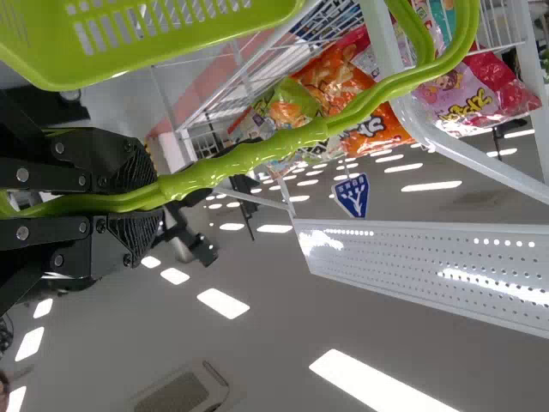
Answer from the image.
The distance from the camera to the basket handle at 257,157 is 14.9 centimetres.
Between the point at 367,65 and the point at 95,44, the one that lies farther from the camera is the point at 367,65.
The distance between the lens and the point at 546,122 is 43.5 centimetres.
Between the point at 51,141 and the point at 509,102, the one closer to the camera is the point at 51,141.
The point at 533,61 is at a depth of 42.6 centimetres.
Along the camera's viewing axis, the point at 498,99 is 43.7 centimetres out.
